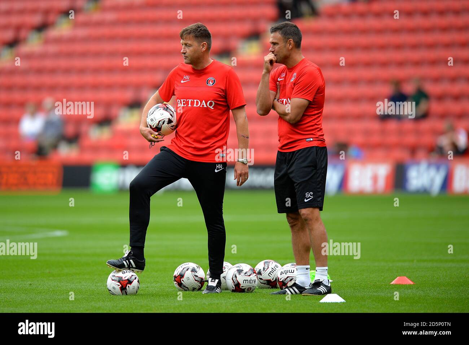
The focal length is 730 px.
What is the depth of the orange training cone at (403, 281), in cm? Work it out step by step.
Edge pixels: (389, 283), (414, 283)
Real size parallel to the image plane ≈ 29.1 cm
Size in the image = 414 - 389 = 25 px
Distance = focal length · real size / size in the image = 730 · 29.1 / 25 = 849.7 cm
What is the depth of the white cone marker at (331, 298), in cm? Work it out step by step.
Edge pixels: (319, 301), (345, 301)
Real size parallel to the image plane ≈ 24.7 cm
Size in the image = 345 - 319 = 26 px
Distance = focal length · real size / size in the image = 730 · 24.7 / 26 = 693.5 cm
